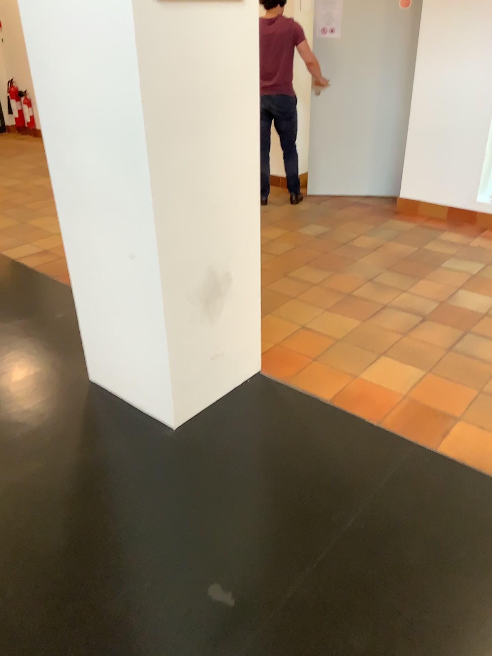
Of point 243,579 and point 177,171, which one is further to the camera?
point 177,171

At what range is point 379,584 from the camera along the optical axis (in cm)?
167

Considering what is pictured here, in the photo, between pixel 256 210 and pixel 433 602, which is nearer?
pixel 433 602

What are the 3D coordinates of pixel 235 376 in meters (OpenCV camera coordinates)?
(-0.04, 0.27, 2.59)

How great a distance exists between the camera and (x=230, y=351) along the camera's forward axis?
250 centimetres

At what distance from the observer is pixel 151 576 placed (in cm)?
171

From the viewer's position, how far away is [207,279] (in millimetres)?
2215

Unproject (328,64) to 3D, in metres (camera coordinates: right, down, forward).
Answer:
(0.75, -2.33, 4.93)

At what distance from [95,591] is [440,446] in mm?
1404

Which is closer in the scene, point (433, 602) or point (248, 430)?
point (433, 602)

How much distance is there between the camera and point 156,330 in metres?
2.16

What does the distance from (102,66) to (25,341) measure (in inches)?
67.1

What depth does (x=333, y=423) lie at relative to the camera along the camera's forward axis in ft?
7.71

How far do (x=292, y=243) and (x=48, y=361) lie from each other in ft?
6.90

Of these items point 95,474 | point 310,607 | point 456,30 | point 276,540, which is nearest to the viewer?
point 310,607

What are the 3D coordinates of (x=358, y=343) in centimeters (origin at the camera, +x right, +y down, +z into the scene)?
(61, 12, 290)

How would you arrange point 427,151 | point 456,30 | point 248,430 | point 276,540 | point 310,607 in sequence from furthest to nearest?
1. point 427,151
2. point 456,30
3. point 248,430
4. point 276,540
5. point 310,607

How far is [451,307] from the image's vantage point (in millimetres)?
3223

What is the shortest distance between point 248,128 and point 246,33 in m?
0.33

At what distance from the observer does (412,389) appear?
2541mm

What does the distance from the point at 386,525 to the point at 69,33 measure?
1.97 meters

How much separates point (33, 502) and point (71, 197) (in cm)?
116

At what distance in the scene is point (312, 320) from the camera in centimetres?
312
